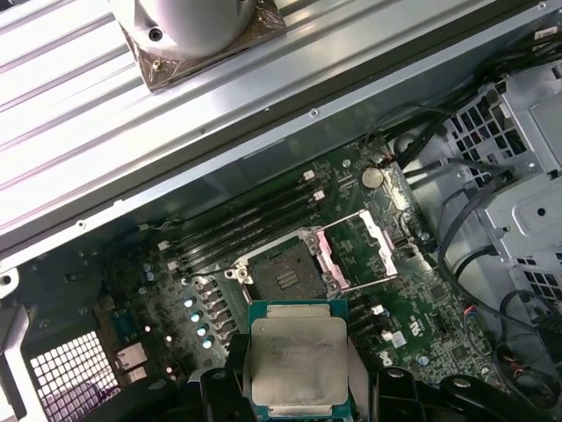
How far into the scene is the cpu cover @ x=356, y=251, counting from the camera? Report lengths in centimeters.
about 32.8 centimeters
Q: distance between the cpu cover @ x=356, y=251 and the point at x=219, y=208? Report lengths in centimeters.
about 13.5 centimeters
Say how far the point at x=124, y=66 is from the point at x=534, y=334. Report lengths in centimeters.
about 48.0 centimeters
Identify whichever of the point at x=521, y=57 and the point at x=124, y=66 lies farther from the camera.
the point at x=124, y=66
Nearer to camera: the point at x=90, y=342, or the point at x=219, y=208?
the point at x=90, y=342
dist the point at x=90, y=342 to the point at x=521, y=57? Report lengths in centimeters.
about 39.8 centimeters
